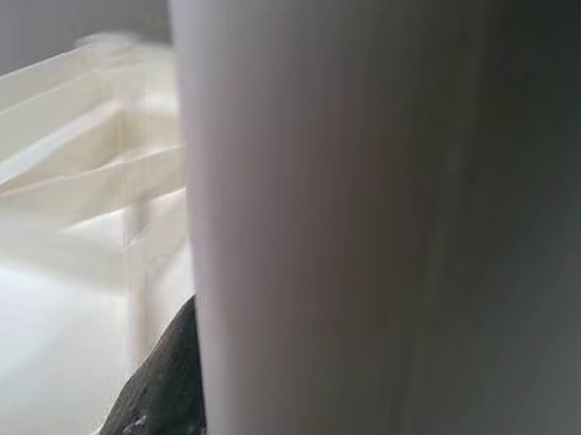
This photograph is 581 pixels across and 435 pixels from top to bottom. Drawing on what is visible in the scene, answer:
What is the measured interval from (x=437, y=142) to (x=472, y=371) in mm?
25

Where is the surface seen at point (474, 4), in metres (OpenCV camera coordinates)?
(0.015, -0.017, 0.041)

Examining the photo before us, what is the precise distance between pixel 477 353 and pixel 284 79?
3.4 cm

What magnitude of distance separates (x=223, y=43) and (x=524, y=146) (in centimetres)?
2.9

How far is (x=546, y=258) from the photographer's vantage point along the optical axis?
47 mm

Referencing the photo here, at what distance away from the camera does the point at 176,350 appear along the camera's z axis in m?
0.071

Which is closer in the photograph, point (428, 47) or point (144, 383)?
point (428, 47)

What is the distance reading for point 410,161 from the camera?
0.046 meters

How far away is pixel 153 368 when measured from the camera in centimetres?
7.1

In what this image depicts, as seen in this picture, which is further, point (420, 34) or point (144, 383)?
point (144, 383)

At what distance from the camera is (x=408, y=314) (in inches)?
2.02

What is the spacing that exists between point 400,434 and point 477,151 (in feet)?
0.109

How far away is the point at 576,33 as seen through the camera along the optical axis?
0.041 meters

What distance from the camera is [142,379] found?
71 millimetres

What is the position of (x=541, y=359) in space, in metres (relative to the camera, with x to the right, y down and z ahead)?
(0.026, 0.015, 0.052)

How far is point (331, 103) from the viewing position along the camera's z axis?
0.046m

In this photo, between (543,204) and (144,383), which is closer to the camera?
(543,204)

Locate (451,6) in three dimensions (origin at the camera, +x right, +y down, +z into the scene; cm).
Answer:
(1.3, -1.7, 4.1)

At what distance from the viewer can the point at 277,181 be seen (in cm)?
5.0
